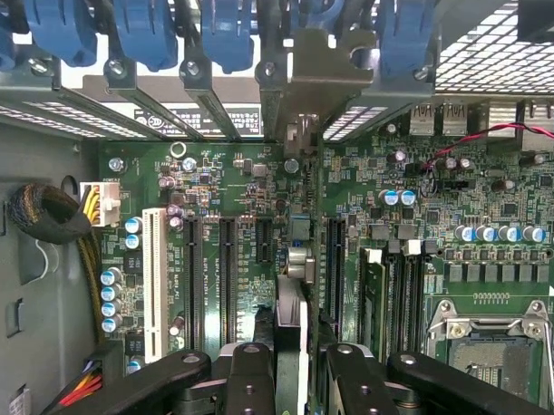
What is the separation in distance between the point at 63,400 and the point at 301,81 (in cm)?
17.7

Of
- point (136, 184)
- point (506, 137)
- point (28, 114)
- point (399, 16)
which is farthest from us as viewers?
point (136, 184)

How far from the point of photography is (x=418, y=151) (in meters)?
0.204

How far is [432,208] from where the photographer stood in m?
0.208

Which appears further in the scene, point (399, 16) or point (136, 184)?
point (136, 184)

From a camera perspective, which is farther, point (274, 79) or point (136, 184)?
point (136, 184)

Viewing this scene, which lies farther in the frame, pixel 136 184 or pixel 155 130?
pixel 136 184

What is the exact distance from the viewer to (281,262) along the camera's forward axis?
0.207 m

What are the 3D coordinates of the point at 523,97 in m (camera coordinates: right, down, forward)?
(0.118, -0.053, 0.170)

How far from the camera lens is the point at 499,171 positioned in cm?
20.7

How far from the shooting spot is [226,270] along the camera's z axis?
0.206 meters

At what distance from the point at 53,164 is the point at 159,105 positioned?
0.286ft

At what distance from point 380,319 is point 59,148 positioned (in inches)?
7.29

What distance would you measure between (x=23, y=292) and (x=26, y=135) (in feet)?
0.223

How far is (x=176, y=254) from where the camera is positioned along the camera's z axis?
20.4 cm

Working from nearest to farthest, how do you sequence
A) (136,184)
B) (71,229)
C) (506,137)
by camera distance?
(71,229)
(506,137)
(136,184)

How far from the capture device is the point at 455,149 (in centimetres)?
20.2

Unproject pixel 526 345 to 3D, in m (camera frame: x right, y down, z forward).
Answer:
(0.150, 0.083, 0.212)

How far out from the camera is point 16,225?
0.140 meters

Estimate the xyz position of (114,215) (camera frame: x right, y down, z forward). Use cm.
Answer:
(-9.0, 0.4, 19.6)

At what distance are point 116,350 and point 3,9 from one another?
0.566ft

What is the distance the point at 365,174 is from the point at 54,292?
175mm

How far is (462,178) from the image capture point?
20.6 centimetres
